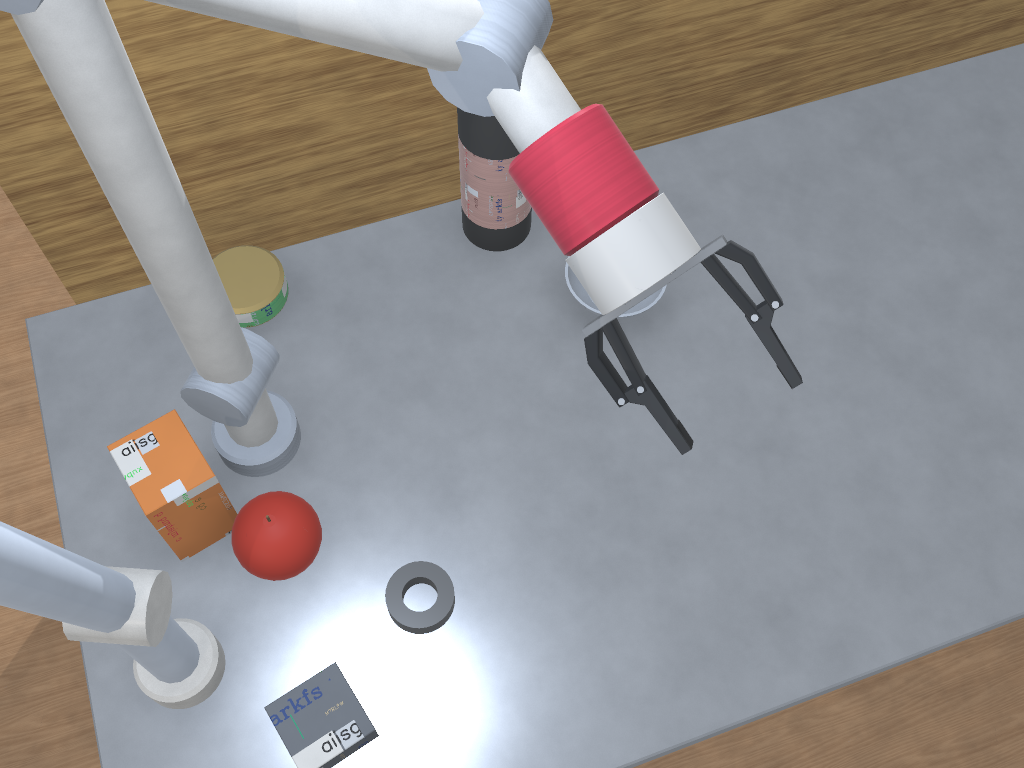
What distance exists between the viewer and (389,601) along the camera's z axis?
0.954m

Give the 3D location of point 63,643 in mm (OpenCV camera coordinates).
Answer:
(-720, 416, 1715)

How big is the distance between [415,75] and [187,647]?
75.1 cm

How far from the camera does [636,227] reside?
25.73 inches

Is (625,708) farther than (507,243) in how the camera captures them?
No

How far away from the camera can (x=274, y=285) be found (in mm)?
1094

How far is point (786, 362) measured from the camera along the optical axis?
0.676m

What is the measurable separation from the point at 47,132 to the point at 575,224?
0.789 metres

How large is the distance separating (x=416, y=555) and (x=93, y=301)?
1.468 feet

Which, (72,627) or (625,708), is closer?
(72,627)

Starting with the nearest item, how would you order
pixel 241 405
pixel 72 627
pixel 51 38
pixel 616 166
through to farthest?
1. pixel 51 38
2. pixel 616 166
3. pixel 72 627
4. pixel 241 405

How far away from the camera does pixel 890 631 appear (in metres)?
0.966

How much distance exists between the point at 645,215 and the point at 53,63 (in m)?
0.347

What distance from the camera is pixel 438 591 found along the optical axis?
0.959 meters

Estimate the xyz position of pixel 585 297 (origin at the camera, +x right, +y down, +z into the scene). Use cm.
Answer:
(7.7, -9.1, 112.4)

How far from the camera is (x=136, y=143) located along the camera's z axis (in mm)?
646

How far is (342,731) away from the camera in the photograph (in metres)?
0.889
